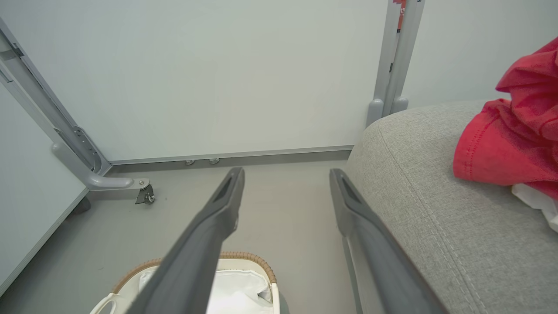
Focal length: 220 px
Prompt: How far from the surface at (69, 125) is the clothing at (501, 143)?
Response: 1.104 m

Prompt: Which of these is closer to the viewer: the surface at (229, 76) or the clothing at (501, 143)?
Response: the clothing at (501, 143)

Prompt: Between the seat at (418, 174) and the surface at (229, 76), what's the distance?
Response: 0.542 m

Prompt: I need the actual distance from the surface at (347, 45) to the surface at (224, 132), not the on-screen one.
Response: 0.449 m

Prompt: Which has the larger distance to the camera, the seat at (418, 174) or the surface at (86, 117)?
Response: the surface at (86, 117)

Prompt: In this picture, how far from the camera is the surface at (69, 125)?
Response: 0.729 m

